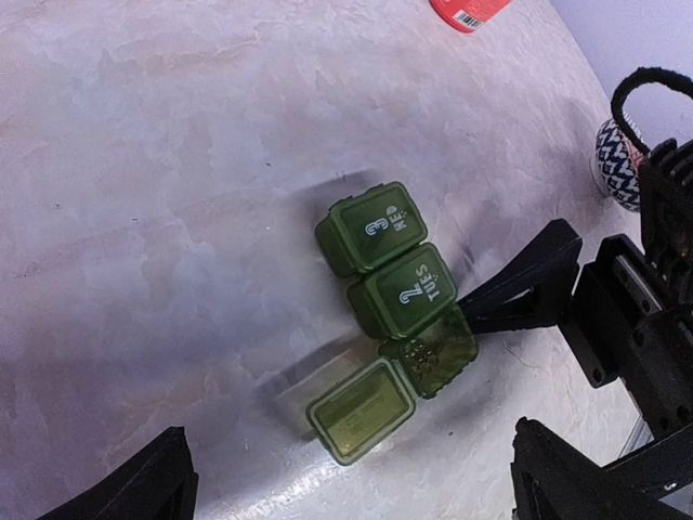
The spot at pixel column 248, row 365 lies at roughly 14 centimetres from the camera.
From where the picture was taken, the spot at pixel column 302, row 94 is about 18 centimetres away.
Going straight from the spot at pixel column 302, row 94 to the spot at pixel column 248, row 365 covers 13 centimetres.
In camera coordinates, the spot at pixel column 429, row 115 has a depth of 22 centimetres.
The direct distance between the spot at pixel column 429, row 115 and the spot at pixel column 446, row 42 works out to 9 centimetres.
Checking the spot at pixel column 216, row 182 against the spot at pixel column 446, row 42, the one with less depth is the spot at pixel column 216, row 182.
The estimated distance from the spot at pixel column 216, row 182 to the spot at pixel column 304, row 179 is 4 centimetres.
Seen from the camera, the spot at pixel column 300, row 430 lies at a depth of 14 centimetres.
